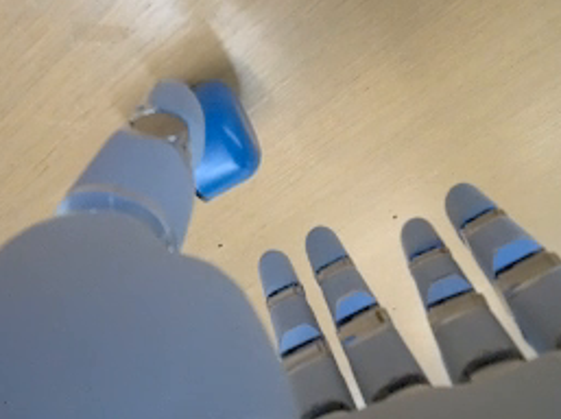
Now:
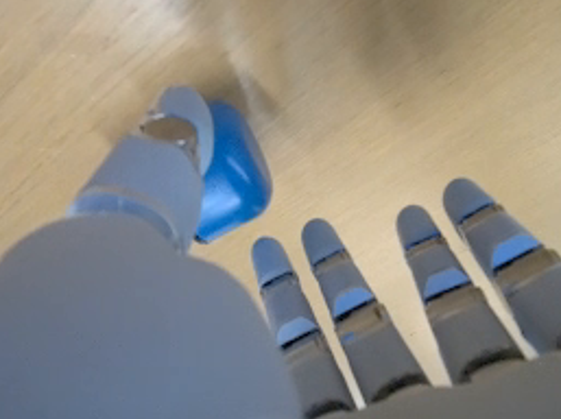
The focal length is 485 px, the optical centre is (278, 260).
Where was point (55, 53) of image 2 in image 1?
[85, 41]
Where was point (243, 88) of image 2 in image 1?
[236, 71]
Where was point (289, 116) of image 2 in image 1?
[275, 96]
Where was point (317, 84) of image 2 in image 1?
[298, 69]
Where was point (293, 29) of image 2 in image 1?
[277, 22]
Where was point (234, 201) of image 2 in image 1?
[229, 165]
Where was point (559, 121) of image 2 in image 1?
[511, 104]
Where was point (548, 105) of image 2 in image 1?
[500, 90]
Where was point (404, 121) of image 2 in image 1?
[375, 102]
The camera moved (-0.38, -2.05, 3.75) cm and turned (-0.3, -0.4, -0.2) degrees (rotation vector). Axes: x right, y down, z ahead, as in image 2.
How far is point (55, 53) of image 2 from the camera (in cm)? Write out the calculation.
Match in image 1: (85, 41)
Lens distortion: small, but non-square pixels can throw off triangulation
Depth by eye ≈ 15.5 cm
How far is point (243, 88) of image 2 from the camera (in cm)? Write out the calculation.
Match in image 1: (236, 71)
Lens distortion: small, but non-square pixels can throw off triangulation
Depth by eye ≈ 18.4 cm
